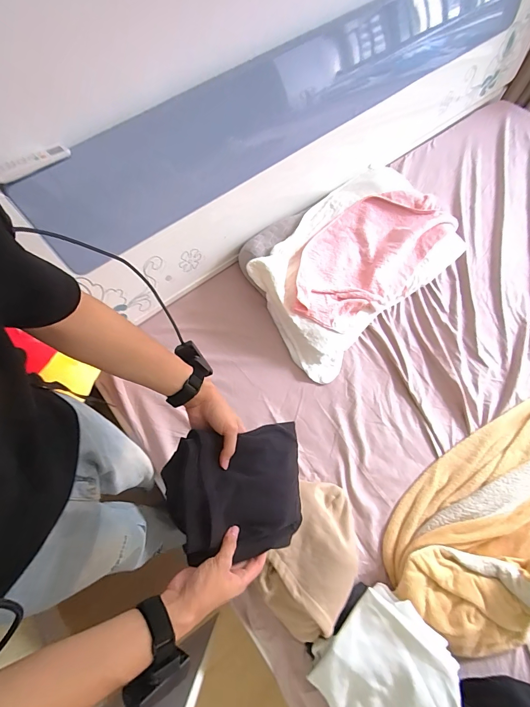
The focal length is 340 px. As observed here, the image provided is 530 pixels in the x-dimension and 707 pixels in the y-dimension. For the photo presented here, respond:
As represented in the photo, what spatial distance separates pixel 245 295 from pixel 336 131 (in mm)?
512

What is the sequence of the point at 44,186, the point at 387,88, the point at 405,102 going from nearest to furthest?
1. the point at 44,186
2. the point at 405,102
3. the point at 387,88

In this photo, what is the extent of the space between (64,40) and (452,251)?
1045 millimetres

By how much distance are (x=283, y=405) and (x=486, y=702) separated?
2.319 ft

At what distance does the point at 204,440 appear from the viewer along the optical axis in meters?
0.512

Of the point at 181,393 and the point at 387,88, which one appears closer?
the point at 181,393

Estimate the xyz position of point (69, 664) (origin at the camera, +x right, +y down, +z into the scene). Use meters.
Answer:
(-0.188, 0.299, 0.327)

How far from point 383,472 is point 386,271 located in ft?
1.833

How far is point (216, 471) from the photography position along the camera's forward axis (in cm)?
51.0

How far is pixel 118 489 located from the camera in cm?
73.6

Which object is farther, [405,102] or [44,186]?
[405,102]

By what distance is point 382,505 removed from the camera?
2.817 ft

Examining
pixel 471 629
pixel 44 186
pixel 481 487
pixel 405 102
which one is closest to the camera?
pixel 471 629

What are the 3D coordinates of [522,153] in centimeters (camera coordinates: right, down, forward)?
(91.5, -70.9, 121.0)

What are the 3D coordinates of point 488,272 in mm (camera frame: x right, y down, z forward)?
(713, -259, 1088)

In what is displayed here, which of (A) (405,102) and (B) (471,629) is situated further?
(A) (405,102)

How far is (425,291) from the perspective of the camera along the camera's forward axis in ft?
3.467

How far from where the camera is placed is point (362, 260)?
101.1cm

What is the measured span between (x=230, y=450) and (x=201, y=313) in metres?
0.575

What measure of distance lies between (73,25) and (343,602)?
99.2cm

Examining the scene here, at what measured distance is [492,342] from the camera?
3.331 feet

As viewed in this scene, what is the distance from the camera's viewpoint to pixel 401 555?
0.766 m

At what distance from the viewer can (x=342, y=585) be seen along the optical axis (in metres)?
0.697
